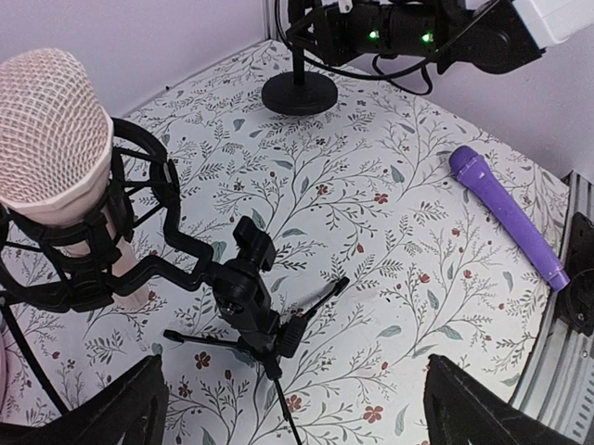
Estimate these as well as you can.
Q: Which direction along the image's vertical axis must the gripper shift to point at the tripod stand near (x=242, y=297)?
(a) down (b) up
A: b
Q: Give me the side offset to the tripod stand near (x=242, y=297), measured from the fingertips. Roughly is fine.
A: 2 centimeters to the left.
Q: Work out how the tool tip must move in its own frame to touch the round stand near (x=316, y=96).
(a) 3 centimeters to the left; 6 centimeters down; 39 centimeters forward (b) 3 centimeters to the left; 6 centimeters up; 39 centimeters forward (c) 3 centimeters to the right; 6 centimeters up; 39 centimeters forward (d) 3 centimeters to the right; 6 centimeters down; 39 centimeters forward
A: c
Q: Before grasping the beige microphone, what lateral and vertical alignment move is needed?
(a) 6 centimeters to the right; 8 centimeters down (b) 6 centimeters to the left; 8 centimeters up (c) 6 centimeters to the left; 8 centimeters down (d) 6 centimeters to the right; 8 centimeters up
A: b
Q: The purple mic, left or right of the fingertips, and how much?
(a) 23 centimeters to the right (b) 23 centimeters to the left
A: a
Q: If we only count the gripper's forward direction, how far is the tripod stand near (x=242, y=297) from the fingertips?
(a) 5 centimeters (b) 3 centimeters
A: b
